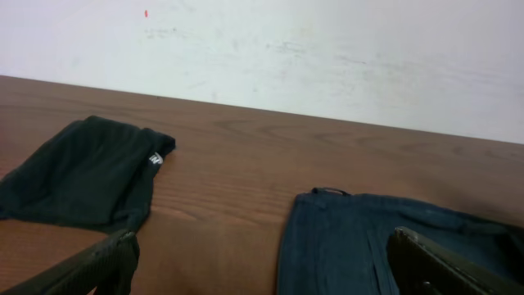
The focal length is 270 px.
To center the gripper on the cloth at 341,225, go left or right? Answer in JSON.
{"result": "right"}
How far is the black garment at 80,184 in front of your fingers, counting only the direction they point? Report lengths in centimetres. Answer in JSON.
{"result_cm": 18}
Give the horizontal offset in the image from the fingertips to the black garment at 80,184. Report lengths in centimetres. Answer in JSON. Positive means right.
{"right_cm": -21}
The cloth at 341,225: still ahead of the fingertips after they advance 32 cm in the direction they face? Answer in JSON.
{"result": false}
